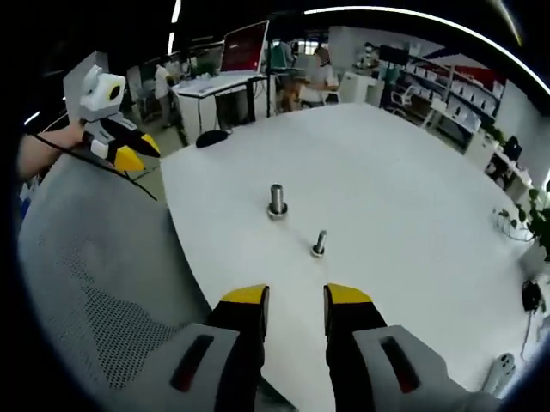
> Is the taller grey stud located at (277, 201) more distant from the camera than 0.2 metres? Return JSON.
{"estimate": true}
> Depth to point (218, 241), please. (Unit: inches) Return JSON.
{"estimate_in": 11.9}
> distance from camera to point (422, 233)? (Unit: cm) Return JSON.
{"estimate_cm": 30.8}
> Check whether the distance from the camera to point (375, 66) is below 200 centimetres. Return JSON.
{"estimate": false}
